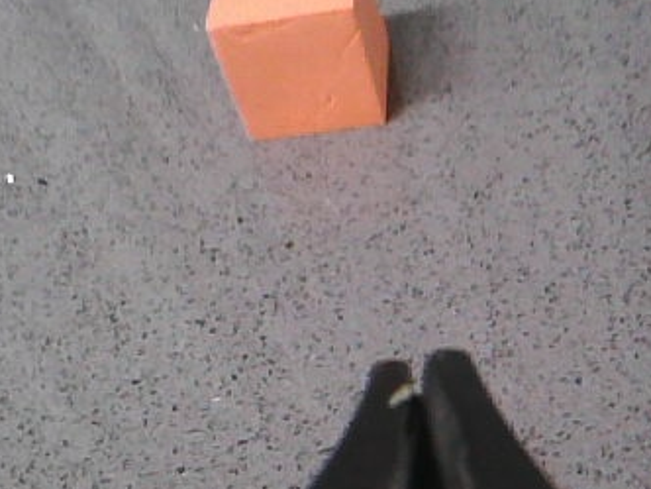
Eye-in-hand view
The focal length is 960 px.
I need to center on the cube located at 295,22. Shift left or right? Reply in plain English. To center on the cube located at 295,22, the arm must translate left.
What is the depth gap between the gripper fingertips and the cube located at 295,22, along the approach direction only? Reply in plain English. The forward offset of the cube located at 295,22 from the gripper's fingertips along the gripper's axis is 24.9cm.
